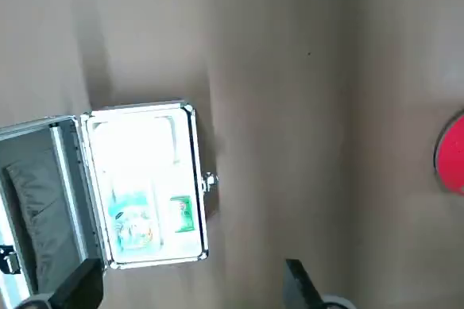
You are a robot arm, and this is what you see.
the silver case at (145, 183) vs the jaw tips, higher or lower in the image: higher
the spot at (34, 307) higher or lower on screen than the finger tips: lower
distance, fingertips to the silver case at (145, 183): 34.9 cm
